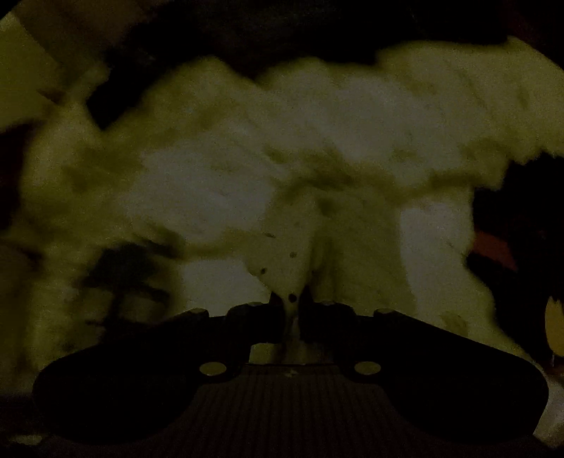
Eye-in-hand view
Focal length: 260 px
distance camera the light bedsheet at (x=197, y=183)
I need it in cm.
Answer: about 38.3 cm
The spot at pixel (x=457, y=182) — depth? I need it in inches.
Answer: about 9.2 in
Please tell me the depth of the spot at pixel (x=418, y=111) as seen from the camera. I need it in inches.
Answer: about 10.3 in
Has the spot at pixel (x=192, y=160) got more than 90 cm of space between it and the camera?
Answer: no
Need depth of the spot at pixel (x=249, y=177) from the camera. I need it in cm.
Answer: about 34.8 cm
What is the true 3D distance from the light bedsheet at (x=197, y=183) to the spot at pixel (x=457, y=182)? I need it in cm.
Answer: about 34.6 cm
